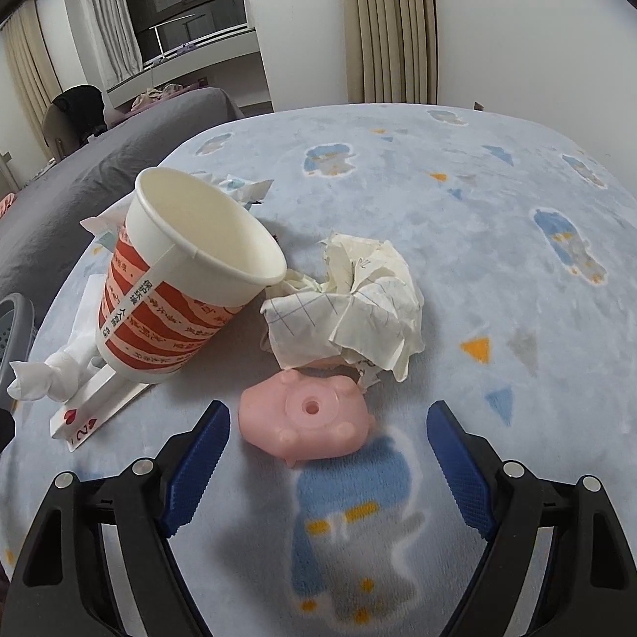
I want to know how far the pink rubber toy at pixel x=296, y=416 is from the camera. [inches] It's roughly 3.9 inches from the lens.
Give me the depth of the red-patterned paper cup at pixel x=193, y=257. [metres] It's 0.081 metres away.
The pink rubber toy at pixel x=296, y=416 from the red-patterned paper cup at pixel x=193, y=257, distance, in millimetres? They're about 61 millimetres apart.
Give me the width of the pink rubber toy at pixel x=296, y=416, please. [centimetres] Best guess: 3.2 centimetres.
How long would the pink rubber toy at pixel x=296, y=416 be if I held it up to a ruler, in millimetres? 46 millimetres.
